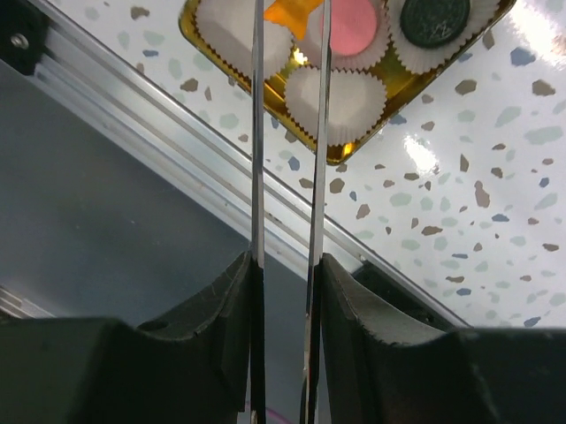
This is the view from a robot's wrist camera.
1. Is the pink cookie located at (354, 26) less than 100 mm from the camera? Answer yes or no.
No.
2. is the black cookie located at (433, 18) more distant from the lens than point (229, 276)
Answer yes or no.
Yes.
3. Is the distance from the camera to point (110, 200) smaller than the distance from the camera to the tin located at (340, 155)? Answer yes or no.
No.
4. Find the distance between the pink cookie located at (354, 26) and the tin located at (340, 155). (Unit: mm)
Close to 100 mm.
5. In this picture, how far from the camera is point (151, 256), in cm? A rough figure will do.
The camera is 48 cm from point (151, 256).
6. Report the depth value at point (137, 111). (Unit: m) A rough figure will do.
Point (137, 111) sits about 0.36 m away.
